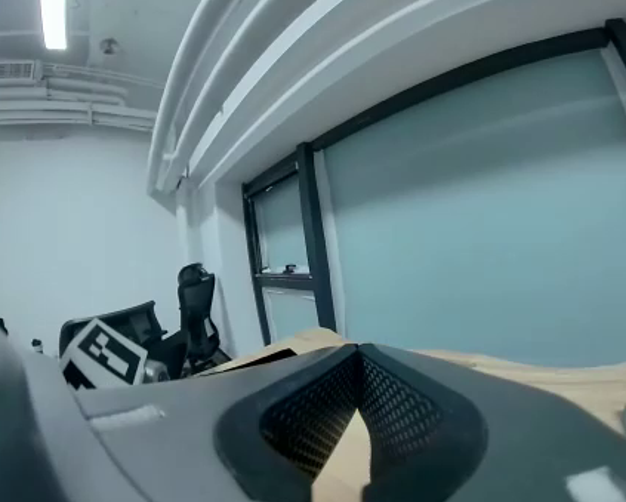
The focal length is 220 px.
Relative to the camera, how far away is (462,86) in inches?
25.97

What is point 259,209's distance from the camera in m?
2.016

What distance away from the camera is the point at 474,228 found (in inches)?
28.86

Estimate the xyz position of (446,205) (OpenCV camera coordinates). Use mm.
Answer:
(550, -192, 811)

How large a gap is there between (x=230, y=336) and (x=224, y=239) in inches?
35.13

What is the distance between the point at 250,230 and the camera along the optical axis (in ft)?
6.783

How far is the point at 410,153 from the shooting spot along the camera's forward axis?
35.46 inches

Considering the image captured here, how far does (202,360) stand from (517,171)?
241.6cm

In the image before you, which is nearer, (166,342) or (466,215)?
(166,342)

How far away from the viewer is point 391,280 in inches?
42.15

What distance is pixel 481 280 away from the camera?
73.1 centimetres

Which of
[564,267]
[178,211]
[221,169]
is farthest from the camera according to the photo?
[178,211]

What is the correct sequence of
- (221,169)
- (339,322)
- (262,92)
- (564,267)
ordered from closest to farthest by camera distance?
(564,267) → (262,92) → (339,322) → (221,169)

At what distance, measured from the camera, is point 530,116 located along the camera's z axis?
19.20 inches

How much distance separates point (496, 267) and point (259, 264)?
5.979ft

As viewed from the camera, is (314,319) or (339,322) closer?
(339,322)

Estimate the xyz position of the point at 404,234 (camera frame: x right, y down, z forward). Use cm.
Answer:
(42.6, -7.5, 98.2)

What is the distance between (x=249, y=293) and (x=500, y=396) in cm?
216.9

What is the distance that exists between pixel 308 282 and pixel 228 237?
933 millimetres

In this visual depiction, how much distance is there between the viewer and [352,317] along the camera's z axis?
1313mm

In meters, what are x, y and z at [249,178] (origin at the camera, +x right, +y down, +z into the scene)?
(-0.567, -0.620, 1.917)

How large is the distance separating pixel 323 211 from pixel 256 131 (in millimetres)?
641
